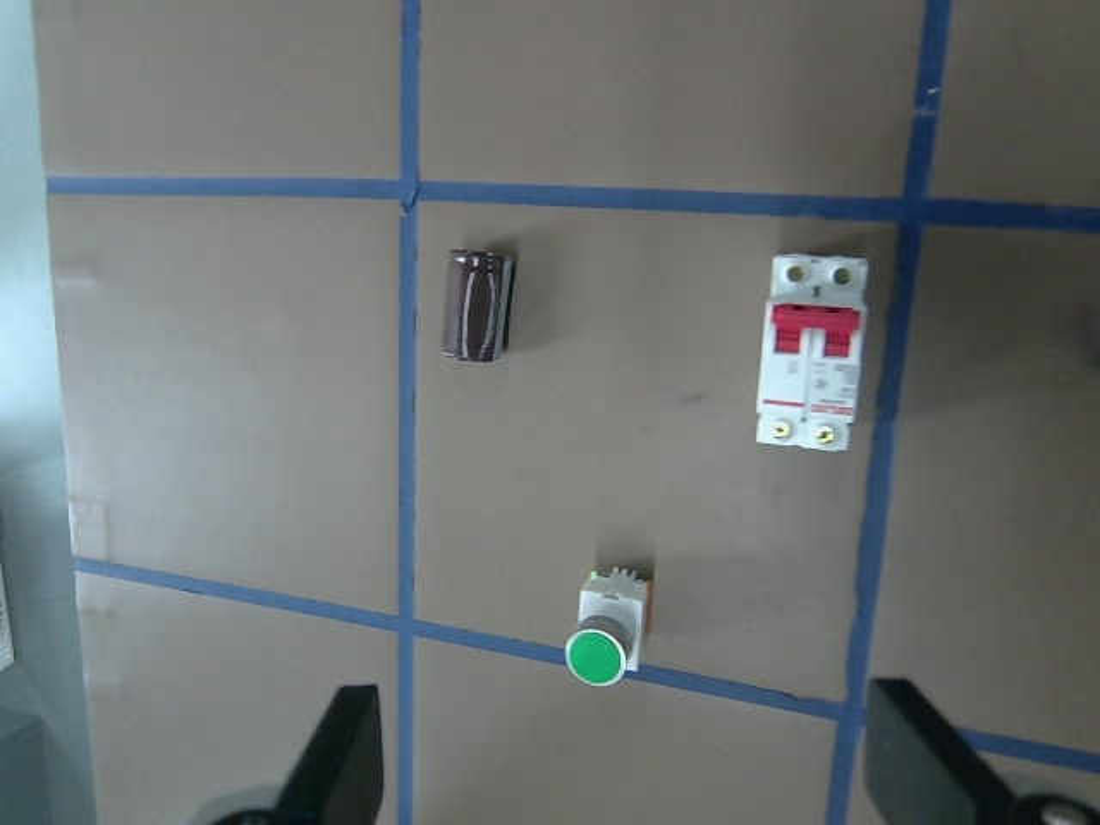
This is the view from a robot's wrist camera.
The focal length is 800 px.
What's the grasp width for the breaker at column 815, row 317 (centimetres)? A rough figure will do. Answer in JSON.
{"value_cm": 4}
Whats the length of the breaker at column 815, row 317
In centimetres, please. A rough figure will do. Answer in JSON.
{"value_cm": 7}
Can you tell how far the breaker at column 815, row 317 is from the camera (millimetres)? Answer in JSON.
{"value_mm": 292}
